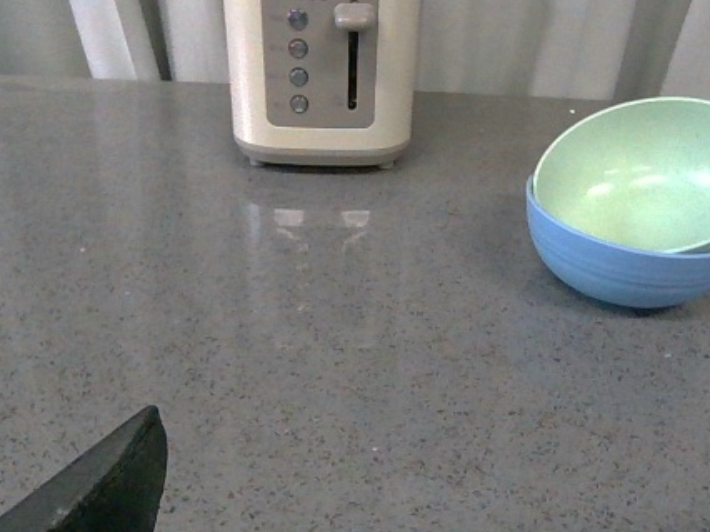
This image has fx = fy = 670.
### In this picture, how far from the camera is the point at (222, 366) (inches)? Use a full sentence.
The distance from the camera to the point at (222, 366) is 13.7 in.

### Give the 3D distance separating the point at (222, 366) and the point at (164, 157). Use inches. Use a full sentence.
The Euclidean distance from the point at (222, 366) to the point at (164, 157) measures 11.8 in.

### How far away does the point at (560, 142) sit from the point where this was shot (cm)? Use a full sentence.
The point at (560, 142) lies at roughly 43.7 cm from the camera.

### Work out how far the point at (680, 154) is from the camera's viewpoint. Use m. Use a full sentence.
From where the picture was taken, the point at (680, 154) is about 0.431 m away.

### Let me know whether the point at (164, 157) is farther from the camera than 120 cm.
no

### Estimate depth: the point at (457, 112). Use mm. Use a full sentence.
The distance from the camera to the point at (457, 112) is 738 mm.

